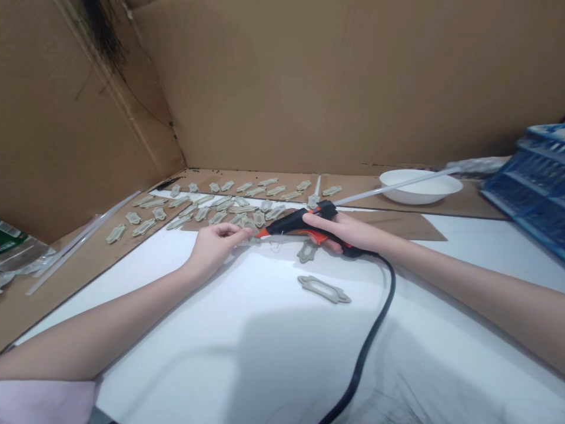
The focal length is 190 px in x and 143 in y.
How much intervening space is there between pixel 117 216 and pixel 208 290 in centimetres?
31.5

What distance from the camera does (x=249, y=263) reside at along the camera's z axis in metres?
0.27

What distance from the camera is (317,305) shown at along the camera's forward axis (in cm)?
22.7

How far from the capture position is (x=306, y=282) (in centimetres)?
25.0

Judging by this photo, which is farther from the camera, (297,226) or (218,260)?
(297,226)

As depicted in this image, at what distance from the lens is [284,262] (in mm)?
279

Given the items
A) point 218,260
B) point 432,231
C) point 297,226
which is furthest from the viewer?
point 432,231

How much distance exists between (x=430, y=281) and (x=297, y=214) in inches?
6.62

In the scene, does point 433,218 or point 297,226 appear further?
point 433,218

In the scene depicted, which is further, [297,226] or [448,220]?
[448,220]

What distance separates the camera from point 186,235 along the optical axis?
32.1 centimetres

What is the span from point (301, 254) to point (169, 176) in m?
0.51

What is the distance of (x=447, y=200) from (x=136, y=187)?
696mm

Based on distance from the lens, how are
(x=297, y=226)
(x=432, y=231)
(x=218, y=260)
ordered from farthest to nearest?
(x=432, y=231) > (x=297, y=226) > (x=218, y=260)

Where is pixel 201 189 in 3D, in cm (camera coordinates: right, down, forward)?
(-21.6, -8.1, 46.6)

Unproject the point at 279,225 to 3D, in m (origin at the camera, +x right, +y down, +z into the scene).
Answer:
(-0.007, 0.026, 0.274)

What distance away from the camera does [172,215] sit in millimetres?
365

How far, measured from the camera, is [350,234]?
24.8 cm

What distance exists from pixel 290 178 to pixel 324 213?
0.912 feet

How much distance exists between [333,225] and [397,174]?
24.6cm

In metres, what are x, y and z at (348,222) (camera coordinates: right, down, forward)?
(0.081, 0.019, 0.259)

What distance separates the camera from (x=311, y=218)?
0.832 ft

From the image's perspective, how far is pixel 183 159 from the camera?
0.58 meters
